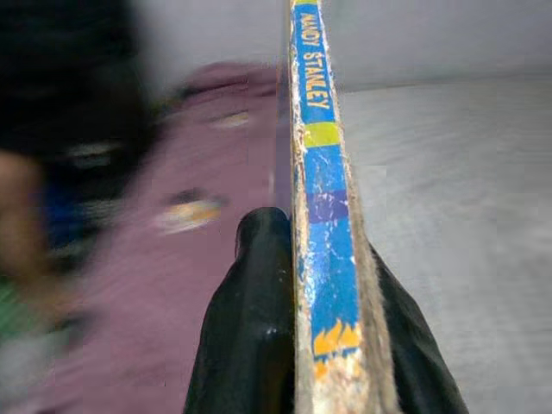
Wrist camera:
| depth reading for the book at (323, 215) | 68 mm. |
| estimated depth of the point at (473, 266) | 529 mm. |
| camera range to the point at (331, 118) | 85 mm. |
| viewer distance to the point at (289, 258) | 72 mm. |
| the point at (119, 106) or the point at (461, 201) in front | The point at (461, 201). |
